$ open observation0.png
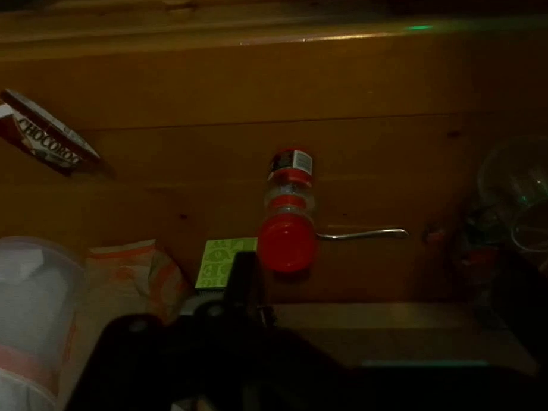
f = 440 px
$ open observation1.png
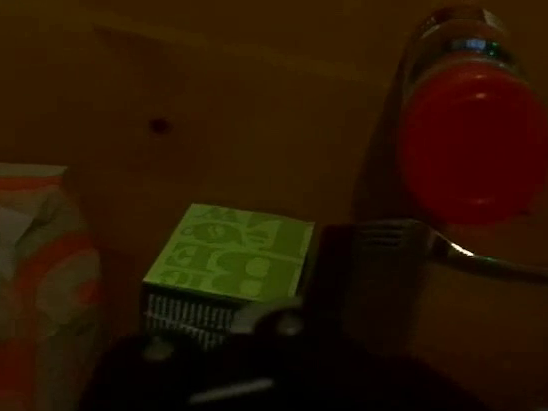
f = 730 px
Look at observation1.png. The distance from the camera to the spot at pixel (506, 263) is 39.8 cm.
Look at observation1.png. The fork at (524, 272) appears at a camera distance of 40.0 cm.
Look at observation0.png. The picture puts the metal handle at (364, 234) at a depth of 54.6 cm.
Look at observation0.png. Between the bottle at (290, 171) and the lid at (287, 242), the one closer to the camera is the lid.
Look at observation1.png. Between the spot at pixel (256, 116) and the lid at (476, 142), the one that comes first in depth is the lid at (476, 142).
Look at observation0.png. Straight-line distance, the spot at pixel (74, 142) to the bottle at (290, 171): 22.4 cm.
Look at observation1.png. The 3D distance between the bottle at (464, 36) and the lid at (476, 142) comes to 7.3 cm.
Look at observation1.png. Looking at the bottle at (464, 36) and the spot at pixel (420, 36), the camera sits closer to the bottle at (464, 36).
